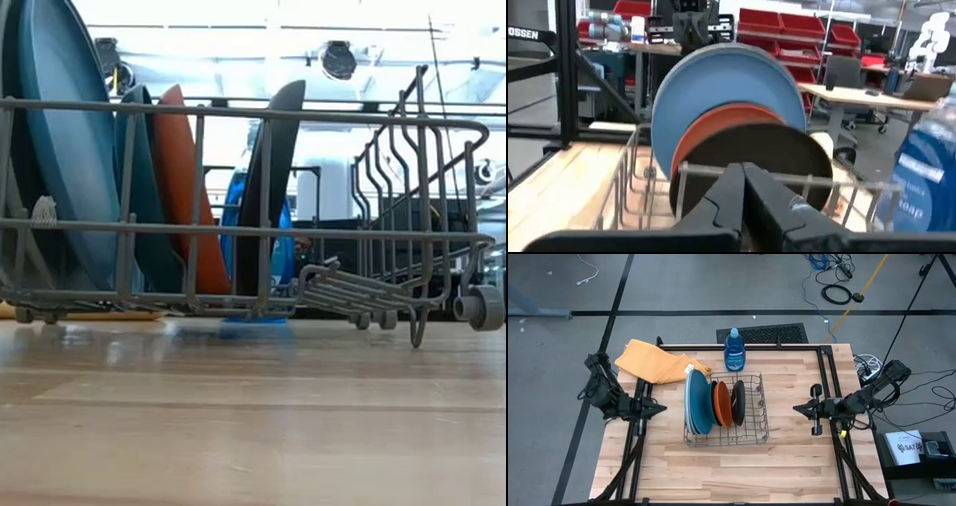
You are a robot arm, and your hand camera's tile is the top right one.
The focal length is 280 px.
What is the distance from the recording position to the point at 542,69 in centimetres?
73.0

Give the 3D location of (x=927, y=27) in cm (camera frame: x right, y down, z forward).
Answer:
(190.4, -96.3, 281.6)

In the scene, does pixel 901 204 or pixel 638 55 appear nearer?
pixel 901 204

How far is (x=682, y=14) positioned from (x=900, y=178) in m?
0.468

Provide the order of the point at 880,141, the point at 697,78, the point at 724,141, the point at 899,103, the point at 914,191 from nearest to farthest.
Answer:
the point at 724,141 → the point at 914,191 → the point at 697,78 → the point at 899,103 → the point at 880,141

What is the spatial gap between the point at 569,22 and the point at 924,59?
327.3cm

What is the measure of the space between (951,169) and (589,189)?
0.557 meters

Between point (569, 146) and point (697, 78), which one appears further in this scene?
point (569, 146)

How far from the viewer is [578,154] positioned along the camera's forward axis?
0.647 meters

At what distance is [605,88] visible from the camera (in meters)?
0.688

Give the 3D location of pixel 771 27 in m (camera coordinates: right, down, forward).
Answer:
(0.478, -1.194, 3.392)

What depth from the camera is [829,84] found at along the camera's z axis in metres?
2.471

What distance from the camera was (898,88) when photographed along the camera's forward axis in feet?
9.125

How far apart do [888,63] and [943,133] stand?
12.425 ft

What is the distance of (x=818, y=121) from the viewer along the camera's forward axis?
3738mm

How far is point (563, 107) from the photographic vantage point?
0.677 m

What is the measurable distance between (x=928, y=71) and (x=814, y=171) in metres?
3.231

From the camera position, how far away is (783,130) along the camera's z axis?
302mm

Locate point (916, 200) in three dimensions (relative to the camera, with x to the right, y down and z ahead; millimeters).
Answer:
(233, 95, 365)

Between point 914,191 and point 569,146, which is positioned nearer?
point 914,191

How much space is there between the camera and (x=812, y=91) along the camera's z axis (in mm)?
2385

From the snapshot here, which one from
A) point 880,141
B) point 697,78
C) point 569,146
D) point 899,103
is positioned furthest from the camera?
point 880,141

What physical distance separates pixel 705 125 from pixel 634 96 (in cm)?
261.4
